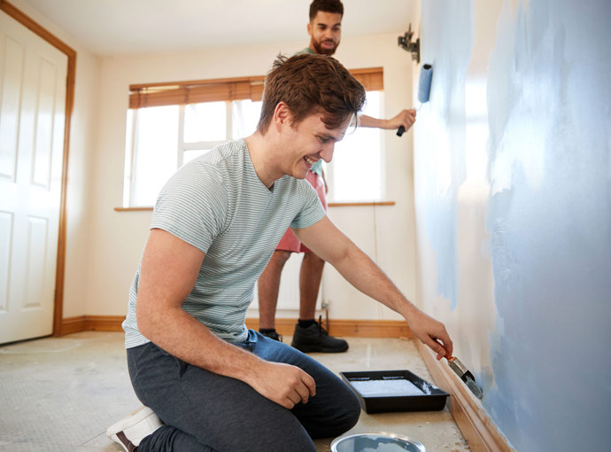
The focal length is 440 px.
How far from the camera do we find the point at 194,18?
9.41 feet

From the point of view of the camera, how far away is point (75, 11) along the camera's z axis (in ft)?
9.17

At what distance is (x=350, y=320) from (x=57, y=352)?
5.45ft

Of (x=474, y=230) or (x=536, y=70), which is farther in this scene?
(x=474, y=230)

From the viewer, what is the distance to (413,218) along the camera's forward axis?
9.28ft

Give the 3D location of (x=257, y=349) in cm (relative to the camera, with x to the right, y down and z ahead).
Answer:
(-12, 31, 112)

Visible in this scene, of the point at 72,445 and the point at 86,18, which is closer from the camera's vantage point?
the point at 72,445

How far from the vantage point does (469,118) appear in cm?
107

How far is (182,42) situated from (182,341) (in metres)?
2.91

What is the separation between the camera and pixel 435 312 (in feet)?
5.68

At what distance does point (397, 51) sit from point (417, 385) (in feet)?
7.55

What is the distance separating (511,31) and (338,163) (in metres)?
2.34

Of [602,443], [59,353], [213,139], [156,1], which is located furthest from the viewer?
[213,139]

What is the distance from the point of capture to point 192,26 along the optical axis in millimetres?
2957

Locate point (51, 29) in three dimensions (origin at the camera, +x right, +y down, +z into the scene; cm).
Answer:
(-166, -129, 291)

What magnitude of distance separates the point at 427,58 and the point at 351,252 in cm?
121

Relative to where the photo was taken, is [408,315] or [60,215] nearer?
[408,315]

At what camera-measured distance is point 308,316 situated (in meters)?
2.17

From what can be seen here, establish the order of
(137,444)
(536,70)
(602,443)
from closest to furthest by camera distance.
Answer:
(602,443) → (536,70) → (137,444)

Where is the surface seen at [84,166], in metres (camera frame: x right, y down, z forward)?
(-1.60, -0.43, 3.20)

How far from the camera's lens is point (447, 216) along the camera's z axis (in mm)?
1408

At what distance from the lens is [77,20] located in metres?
2.90

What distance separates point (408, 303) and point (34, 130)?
268 centimetres
